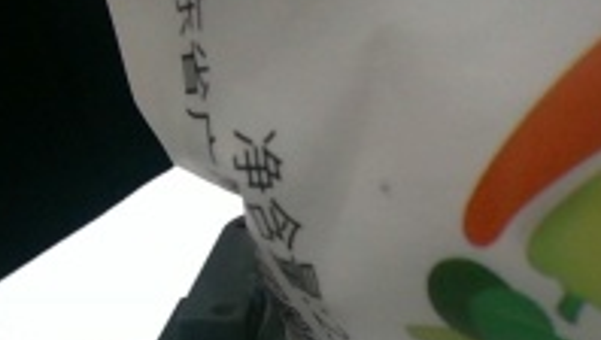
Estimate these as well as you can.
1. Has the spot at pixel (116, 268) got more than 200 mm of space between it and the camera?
yep
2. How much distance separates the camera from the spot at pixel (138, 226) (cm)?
Somewhere near 47.3 cm.
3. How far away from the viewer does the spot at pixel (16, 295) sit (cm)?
Approximately 41.5 cm.
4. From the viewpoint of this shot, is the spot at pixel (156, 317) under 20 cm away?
nope
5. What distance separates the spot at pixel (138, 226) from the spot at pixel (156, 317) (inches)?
roughly 5.3 in
